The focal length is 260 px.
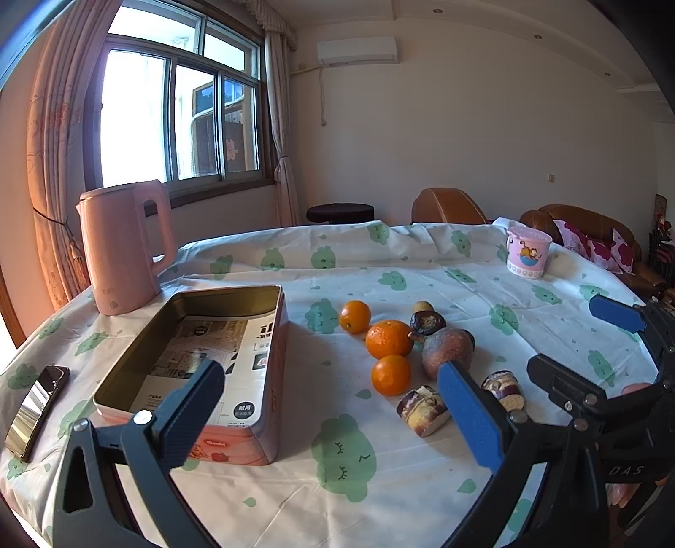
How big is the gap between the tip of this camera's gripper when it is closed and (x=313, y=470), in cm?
8.8

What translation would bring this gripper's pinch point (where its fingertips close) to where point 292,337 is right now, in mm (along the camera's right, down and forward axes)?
(-42, 20, 153)

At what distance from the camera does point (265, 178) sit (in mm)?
2181

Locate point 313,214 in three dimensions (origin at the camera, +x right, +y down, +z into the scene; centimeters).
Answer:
(-14.4, -62.9, 212.5)

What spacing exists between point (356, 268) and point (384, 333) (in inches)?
9.34

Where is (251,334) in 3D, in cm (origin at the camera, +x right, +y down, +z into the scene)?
(-9.1, 5.3, 28.5)

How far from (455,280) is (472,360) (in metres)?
0.194

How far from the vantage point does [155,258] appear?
42.4 cm

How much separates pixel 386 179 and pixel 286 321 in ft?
7.924

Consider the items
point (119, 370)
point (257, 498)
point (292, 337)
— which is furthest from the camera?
point (292, 337)

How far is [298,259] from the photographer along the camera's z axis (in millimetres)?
460

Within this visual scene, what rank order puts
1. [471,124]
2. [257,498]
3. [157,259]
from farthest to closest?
[471,124]
[157,259]
[257,498]

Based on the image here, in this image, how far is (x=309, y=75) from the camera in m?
2.003

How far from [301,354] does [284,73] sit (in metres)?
2.683

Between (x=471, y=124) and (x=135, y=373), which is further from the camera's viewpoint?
(x=471, y=124)

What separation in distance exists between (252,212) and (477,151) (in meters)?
2.220

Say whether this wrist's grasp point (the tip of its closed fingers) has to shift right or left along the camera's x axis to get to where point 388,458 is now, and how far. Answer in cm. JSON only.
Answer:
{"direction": "right", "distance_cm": 4.0}

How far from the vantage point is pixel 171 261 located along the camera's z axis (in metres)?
0.395

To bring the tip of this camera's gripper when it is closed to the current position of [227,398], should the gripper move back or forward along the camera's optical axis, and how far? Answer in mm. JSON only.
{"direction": "forward", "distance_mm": 68}

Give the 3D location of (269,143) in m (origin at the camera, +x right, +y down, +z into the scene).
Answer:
(-0.572, -1.365, 2.107)

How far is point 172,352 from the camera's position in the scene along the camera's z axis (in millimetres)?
252

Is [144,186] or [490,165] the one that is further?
[490,165]

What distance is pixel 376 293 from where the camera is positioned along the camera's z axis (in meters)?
0.372

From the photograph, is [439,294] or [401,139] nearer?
[439,294]

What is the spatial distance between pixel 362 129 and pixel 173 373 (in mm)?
2607

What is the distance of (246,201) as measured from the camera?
6.211 feet

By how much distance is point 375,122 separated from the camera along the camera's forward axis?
211.9 cm
